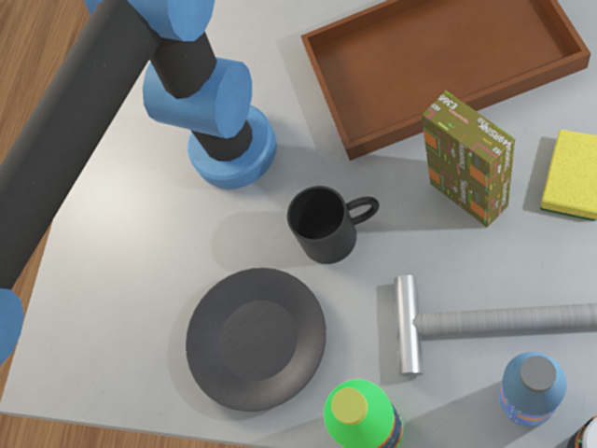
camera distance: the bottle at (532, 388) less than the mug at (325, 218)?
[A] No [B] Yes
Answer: [B]
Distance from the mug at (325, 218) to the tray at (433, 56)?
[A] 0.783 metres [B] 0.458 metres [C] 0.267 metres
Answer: [C]
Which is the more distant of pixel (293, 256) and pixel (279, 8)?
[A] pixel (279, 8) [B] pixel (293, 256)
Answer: [A]
